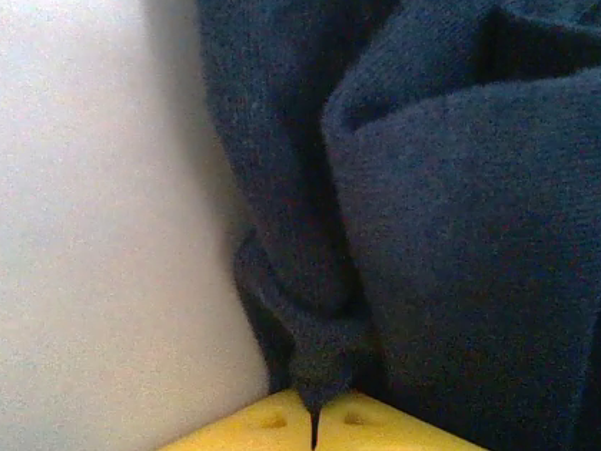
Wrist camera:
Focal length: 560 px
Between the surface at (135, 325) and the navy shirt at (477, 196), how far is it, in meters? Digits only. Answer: 0.045
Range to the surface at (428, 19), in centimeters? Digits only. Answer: 7.5
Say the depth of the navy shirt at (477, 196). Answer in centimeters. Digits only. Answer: 7.1
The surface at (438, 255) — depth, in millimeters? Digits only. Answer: 77
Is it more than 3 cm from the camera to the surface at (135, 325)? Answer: Yes.
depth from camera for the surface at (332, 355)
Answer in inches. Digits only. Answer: 3.4
